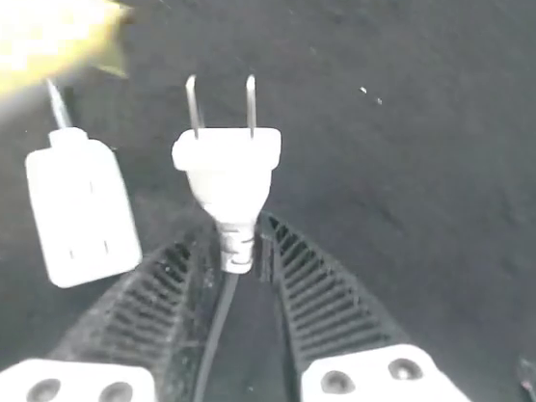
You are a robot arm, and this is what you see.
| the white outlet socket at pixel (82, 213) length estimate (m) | 0.06 |
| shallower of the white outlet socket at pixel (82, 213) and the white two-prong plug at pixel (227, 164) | white two-prong plug |
